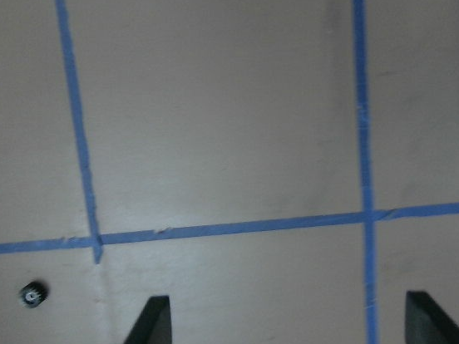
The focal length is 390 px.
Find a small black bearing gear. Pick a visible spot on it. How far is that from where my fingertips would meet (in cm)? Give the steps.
Where the fingertips would meet: pixel (285, 302), depth ≈ 16.0 cm
Small black bearing gear: pixel (32, 295), depth ≈ 36.1 cm
Ahead = object depth − fingertip depth = 36.1 − 16.0 = 20.1 cm
Right of the fingertips ≈ -22.2 cm
Down from the fingertips ≈ 6.7 cm
Straight-line distance = √(ahead² + right² + down²) = √(20.1² + (-22.2)² + 6.7²) = 30.7 cm
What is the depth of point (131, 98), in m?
0.333
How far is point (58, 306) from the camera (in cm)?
36.6
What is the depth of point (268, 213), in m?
0.345
